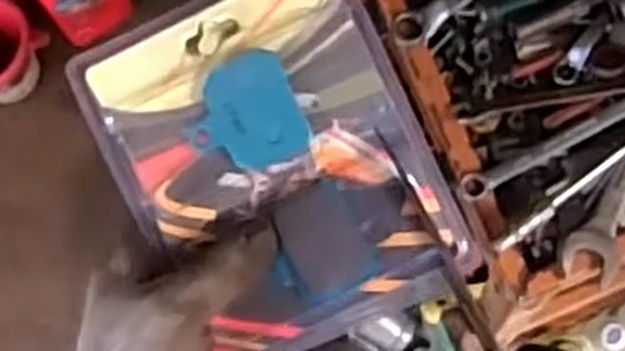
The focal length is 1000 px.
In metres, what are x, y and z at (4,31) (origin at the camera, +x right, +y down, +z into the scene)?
(-0.473, -0.222, 1.557)

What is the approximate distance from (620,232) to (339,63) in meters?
0.336

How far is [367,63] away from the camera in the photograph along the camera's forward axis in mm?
460

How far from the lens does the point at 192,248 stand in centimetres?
45.9

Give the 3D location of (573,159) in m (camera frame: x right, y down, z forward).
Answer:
(0.186, -0.011, 0.709)

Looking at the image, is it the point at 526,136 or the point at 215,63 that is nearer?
the point at 215,63

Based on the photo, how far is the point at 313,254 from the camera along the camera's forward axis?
45.6cm

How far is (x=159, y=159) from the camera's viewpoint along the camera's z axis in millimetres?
469

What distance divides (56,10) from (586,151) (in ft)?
3.367

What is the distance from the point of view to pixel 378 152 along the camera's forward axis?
46.0 centimetres

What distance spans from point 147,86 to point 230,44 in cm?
4.4

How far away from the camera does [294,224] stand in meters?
0.461

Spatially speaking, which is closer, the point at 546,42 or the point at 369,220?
the point at 369,220

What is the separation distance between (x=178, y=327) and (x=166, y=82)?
11.8cm

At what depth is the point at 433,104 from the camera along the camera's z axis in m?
0.737

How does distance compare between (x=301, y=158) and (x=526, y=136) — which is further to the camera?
(x=526, y=136)

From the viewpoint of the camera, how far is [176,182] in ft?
1.546

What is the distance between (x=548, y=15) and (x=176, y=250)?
0.364 metres

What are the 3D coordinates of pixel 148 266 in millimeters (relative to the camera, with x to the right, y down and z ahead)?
(-74, 41, 456)

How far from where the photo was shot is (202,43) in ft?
1.526

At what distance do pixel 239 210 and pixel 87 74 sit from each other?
95mm
